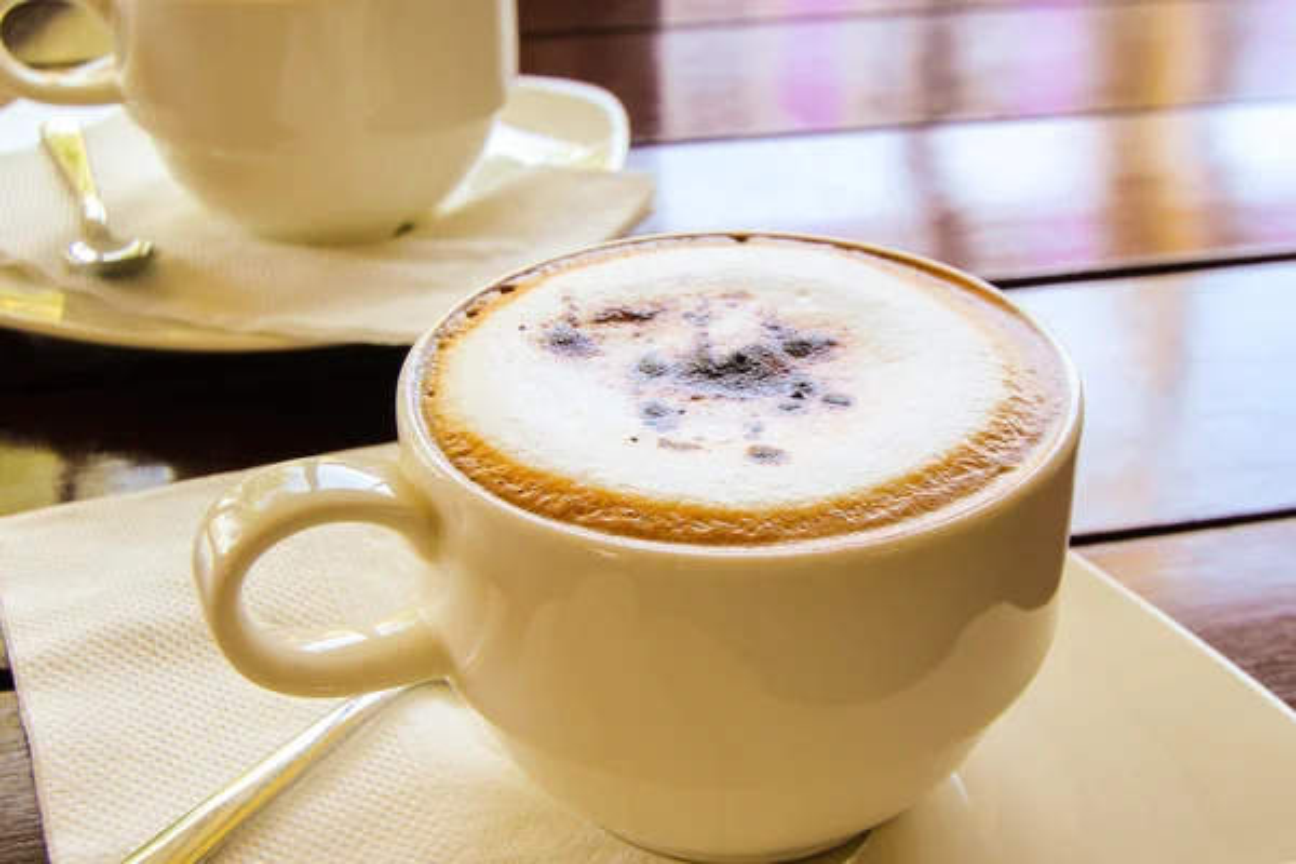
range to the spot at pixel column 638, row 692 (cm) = 26.8
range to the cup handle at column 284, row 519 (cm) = 27.9
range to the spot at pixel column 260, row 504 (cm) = 28.0
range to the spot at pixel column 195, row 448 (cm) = 39.9
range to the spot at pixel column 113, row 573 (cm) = 34.4
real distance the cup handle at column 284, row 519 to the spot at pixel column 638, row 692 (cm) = 5.1
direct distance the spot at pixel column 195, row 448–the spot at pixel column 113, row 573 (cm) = 5.8
